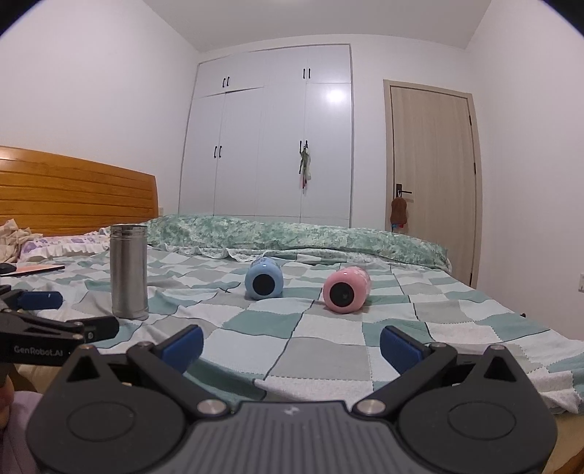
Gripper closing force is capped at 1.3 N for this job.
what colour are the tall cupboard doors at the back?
white
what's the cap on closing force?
The closing force is capped at 1.3 N.
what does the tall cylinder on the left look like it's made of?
It looks like shiny metal, probably steel.
Depth estimate for the point at <296, 45>, please. In feet, please. Round it. Write numbers in words.
Seven feet.
Is it the blue cup @ <264, 278> or the pink cup @ <346, 289> that's farther from the camera?
The blue cup.
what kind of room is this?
It's a bedroom, seen from over the bed.
